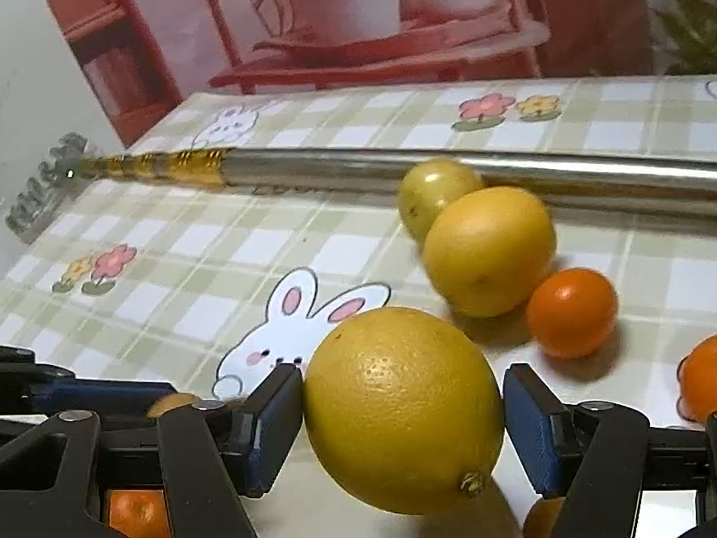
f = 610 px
Give a pixel on a big yellow lemon, and its distance along the optical axis in cm. Write 'none' for anything that's not in the picture.
Answer: (404, 408), 13 centimetres
